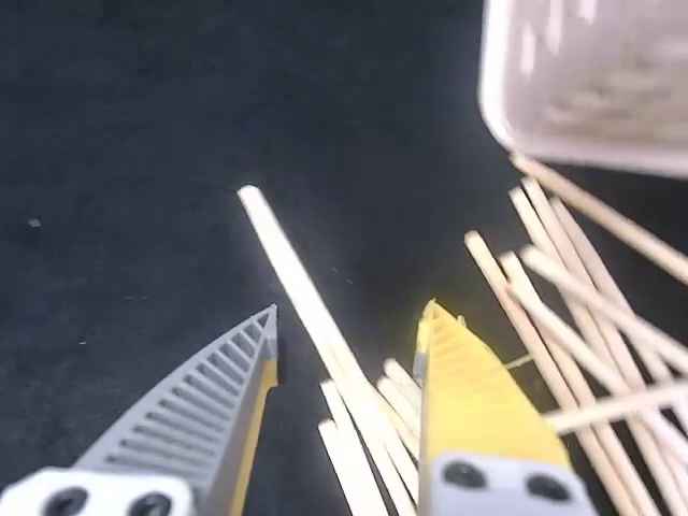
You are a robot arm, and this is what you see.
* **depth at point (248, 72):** 171mm.
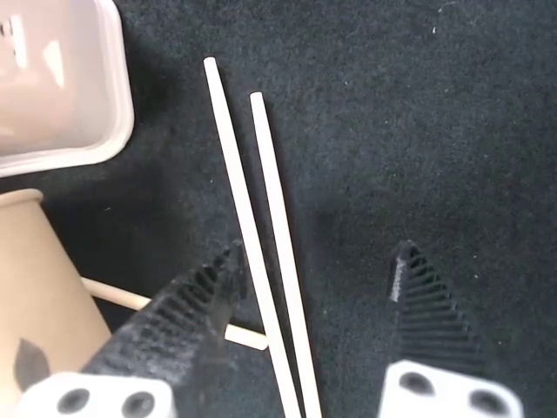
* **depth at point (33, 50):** 152mm.
